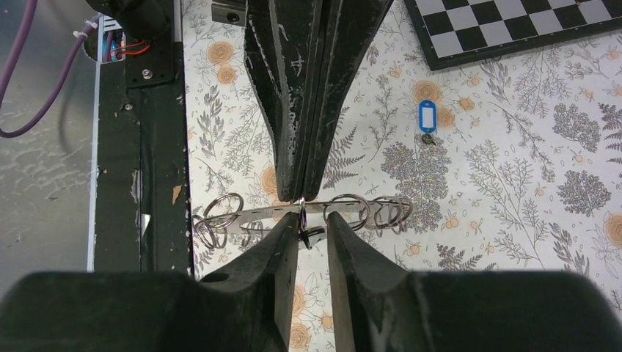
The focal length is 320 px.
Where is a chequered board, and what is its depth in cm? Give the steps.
Pixel: (469, 31)
Endpoints: (417, 34), (590, 34)
Span in pixels = 590 - 417 = 173 px
Physical span ≈ 23.6 cm
Distance = focal length · physical span / span in pixels = 320 · 23.6 / 173 = 43.7 cm
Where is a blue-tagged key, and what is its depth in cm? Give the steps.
Pixel: (426, 106)
Endpoints: (427, 100), (427, 133)
Span in pixels = 133 - 100 = 33 px
Physical span ≈ 4.6 cm
Distance = focal length · physical span / span in pixels = 320 · 4.6 / 33 = 44.6 cm
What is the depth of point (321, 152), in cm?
12.0
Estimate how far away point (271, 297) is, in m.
0.070
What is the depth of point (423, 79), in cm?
44.2
